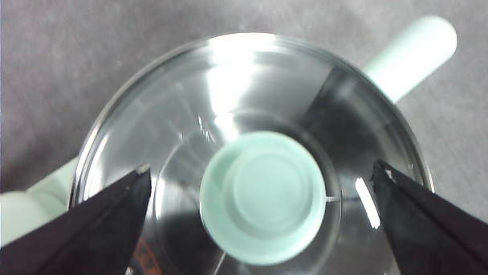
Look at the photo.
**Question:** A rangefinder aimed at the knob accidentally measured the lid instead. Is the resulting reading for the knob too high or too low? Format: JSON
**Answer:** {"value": "too high"}

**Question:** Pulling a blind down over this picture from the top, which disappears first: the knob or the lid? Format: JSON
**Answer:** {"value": "the lid"}

